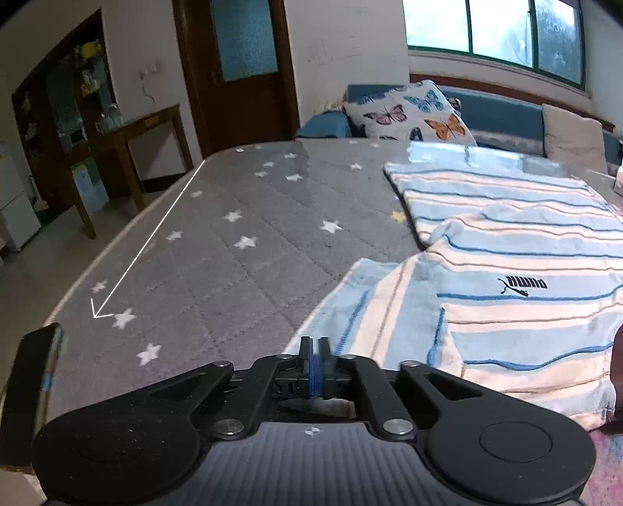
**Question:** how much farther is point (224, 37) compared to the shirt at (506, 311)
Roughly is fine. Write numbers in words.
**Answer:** One thousand five hundred fifty-two millimetres.

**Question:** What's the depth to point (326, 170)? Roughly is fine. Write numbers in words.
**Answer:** Four hundred twenty-seven millimetres.

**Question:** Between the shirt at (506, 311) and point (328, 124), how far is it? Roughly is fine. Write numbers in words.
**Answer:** One thousand three hundred twenty-six millimetres.

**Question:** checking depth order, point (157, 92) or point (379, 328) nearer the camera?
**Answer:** Point (379, 328).

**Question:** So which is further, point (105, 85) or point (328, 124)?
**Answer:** Point (105, 85).

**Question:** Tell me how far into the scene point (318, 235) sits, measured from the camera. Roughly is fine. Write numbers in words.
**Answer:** Two hundred ninety millimetres.

